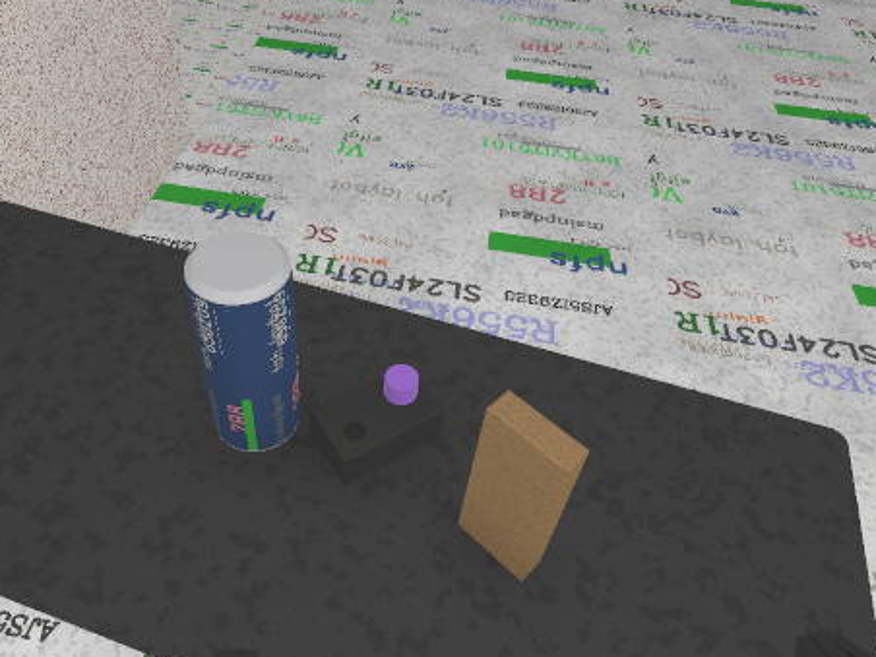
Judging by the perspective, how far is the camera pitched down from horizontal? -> About 47 deg
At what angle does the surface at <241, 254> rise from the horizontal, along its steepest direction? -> About 0 deg
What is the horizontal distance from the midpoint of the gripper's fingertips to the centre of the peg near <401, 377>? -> About 232 millimetres
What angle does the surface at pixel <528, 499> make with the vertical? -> About 0 deg
